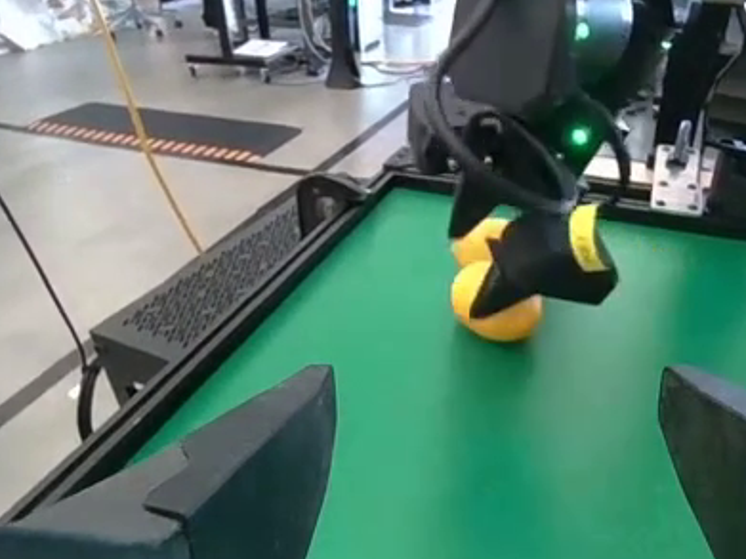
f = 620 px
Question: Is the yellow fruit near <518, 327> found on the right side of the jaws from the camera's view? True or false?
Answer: True

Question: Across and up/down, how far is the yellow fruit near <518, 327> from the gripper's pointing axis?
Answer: 43 millimeters right / 121 millimeters down

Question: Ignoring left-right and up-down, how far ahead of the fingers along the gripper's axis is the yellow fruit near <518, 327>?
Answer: 323 millimeters

